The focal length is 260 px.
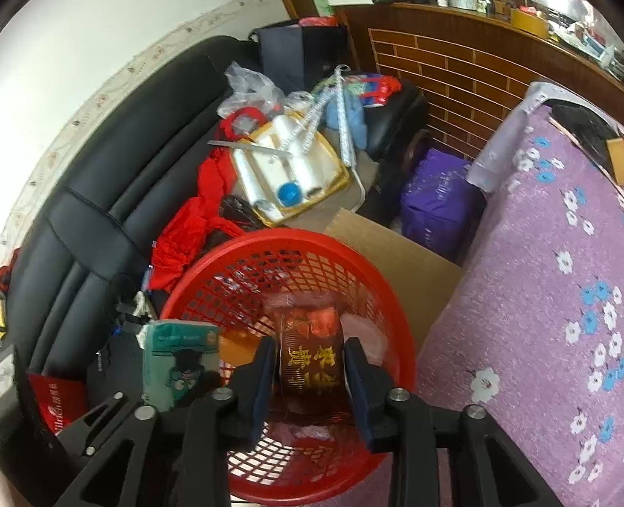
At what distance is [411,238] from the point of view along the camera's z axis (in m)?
0.87

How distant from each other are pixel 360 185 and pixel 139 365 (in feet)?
2.72

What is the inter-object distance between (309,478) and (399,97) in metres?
0.88

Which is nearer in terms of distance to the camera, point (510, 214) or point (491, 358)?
point (491, 358)

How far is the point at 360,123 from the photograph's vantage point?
2.207 feet

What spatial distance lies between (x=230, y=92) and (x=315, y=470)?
104.7 centimetres

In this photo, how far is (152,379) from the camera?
0.12 meters

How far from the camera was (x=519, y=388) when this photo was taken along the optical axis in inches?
4.98

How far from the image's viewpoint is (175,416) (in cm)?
6.0

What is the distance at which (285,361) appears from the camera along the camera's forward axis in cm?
10.3

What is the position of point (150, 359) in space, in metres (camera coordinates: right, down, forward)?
(-0.096, 0.061, 0.124)

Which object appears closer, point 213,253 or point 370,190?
point 213,253

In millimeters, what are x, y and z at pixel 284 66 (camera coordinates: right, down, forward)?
(-91, -647, 731)

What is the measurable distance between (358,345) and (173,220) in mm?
872

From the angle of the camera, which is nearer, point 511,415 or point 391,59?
point 511,415

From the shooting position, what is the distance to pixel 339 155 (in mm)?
646

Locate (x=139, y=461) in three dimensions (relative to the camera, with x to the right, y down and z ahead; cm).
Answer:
(-4.1, 4.8, 3.7)

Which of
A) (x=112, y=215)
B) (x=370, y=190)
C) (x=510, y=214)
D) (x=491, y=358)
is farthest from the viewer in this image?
(x=112, y=215)

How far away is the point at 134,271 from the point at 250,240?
2.651 ft

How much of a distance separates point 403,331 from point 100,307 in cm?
100.9

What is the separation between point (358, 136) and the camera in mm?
677

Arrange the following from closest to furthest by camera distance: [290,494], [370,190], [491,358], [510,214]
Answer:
[290,494] < [491,358] < [510,214] < [370,190]

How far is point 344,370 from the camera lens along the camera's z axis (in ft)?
0.33
